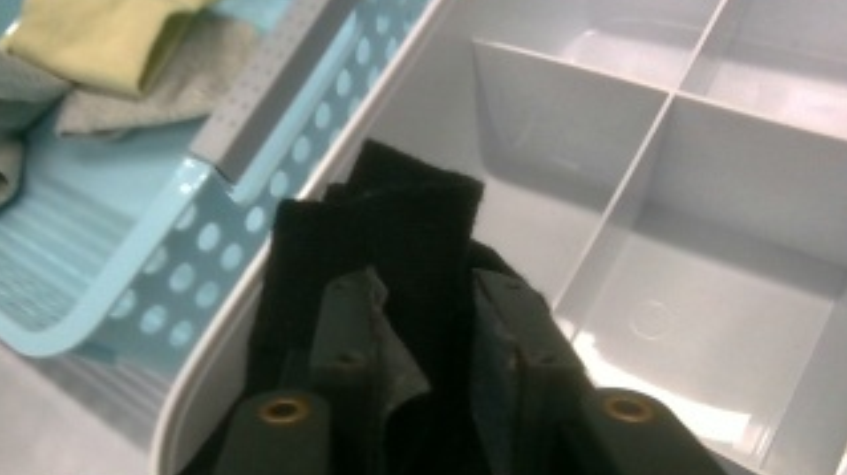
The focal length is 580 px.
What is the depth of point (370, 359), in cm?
7.2
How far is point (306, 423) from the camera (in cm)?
6.5
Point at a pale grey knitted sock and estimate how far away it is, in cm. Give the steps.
Position in the image: (205, 65)
Opposite edges: (85, 134), (256, 32)
Apparent span = √((256 − 85)² + (134 − 32)²) = 199 px
True span ≈ 9.1 cm
Depth = focal length × true span ÷ apparent span = 580 × 9.1 ÷ 199 = 26.5 cm
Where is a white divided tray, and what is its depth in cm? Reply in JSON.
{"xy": [678, 102], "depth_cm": 14.7}
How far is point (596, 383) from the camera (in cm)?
17.7
